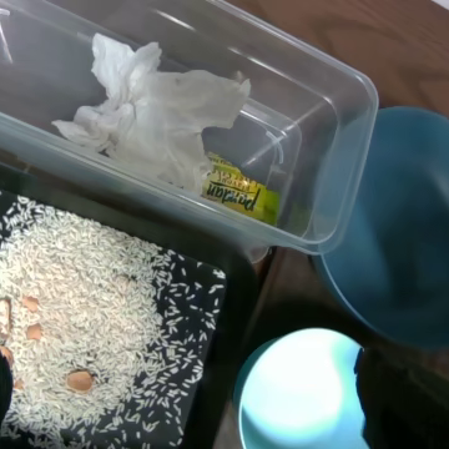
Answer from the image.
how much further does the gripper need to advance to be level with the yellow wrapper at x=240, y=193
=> ~24.1 centimetres
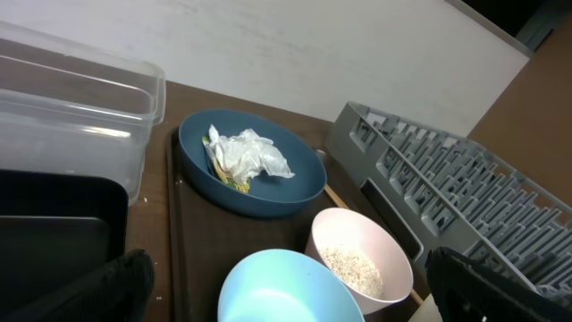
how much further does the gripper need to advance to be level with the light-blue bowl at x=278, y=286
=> ~11.7 centimetres
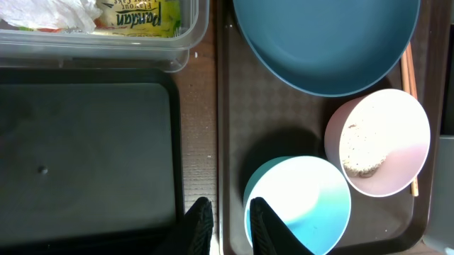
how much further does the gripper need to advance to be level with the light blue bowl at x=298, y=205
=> ~14.1 centimetres
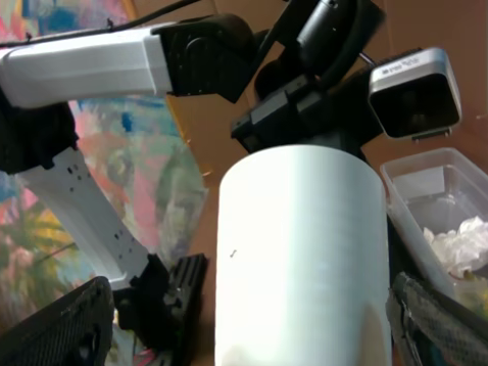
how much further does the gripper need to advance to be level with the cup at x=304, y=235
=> ~2.3 centimetres
